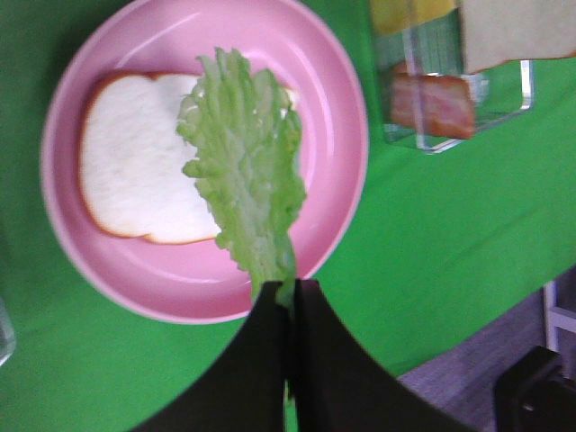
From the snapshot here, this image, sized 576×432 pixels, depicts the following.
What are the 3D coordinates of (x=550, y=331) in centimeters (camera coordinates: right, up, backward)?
(114.2, -58.6, -194.0)

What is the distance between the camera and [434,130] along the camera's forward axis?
0.33m

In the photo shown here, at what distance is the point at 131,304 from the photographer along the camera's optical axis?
0.25m

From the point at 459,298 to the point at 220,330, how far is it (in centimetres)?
26.2

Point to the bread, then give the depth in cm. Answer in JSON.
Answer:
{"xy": [135, 170], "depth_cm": 25.3}

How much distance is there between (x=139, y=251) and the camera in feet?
0.90

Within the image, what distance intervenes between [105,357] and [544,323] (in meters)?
2.19

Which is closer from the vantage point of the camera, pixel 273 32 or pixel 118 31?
pixel 118 31

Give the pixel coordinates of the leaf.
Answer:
[245,160]

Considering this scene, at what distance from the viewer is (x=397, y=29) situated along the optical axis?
32.9 cm

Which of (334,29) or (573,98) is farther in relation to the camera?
(573,98)

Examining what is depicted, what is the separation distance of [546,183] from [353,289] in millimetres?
285

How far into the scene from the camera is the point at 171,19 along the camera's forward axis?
0.857 feet

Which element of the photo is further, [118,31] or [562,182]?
[562,182]

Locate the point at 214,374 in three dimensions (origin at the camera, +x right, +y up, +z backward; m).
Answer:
(-0.012, -0.030, -0.075)

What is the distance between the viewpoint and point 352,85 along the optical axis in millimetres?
314

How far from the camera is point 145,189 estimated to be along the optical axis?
257 mm

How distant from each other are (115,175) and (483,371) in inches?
78.93

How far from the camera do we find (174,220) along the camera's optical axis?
26.8cm
